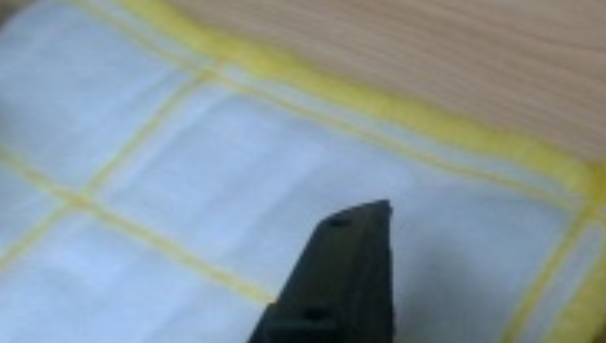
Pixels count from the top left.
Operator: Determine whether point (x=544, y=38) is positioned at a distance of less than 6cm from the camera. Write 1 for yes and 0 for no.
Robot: 0
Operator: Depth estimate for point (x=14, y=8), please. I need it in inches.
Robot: 7.8in.
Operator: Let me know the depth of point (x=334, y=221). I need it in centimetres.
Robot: 9.6cm.
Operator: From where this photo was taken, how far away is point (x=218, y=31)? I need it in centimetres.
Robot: 17.1cm.
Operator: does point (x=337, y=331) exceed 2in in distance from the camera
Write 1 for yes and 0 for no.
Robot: 1
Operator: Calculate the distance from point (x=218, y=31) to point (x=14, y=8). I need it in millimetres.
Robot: 58mm.
